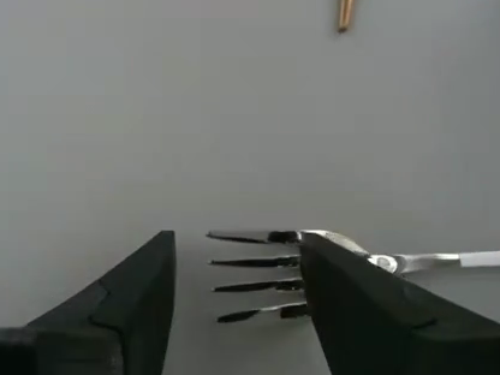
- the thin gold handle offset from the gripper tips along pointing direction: 7.0 centimeters
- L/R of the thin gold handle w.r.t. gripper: right
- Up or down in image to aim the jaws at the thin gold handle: up
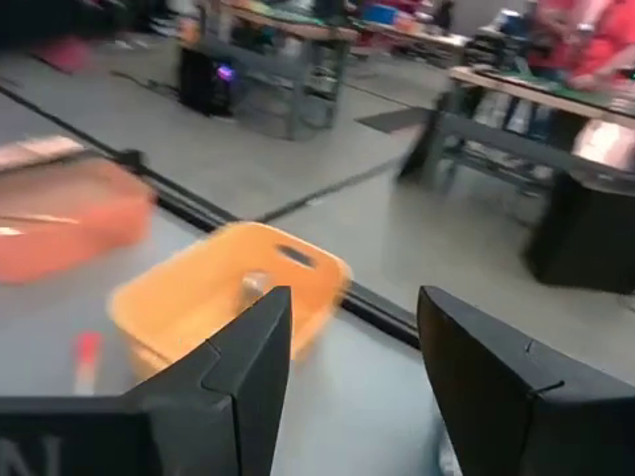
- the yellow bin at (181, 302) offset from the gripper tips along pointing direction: 28.5 centimeters
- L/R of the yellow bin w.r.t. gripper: left
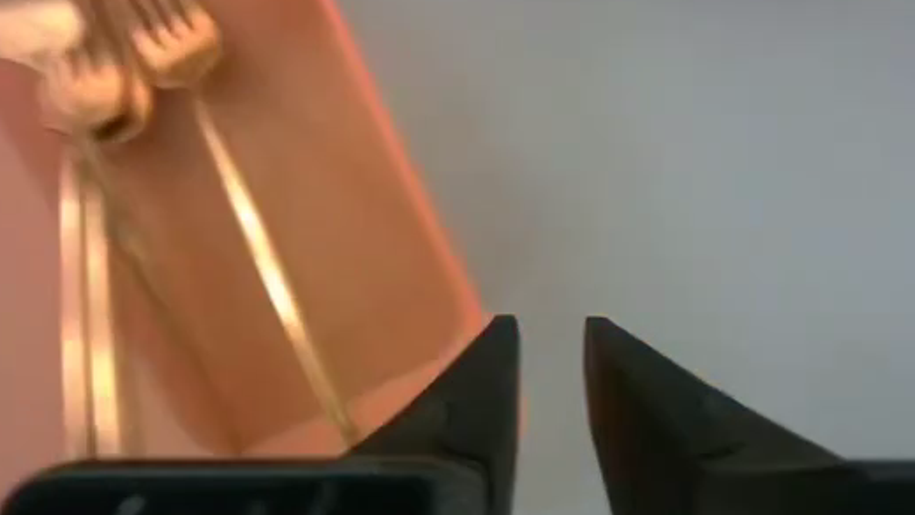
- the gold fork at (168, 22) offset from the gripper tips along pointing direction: 7.9 centimeters
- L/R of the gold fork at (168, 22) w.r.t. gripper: left
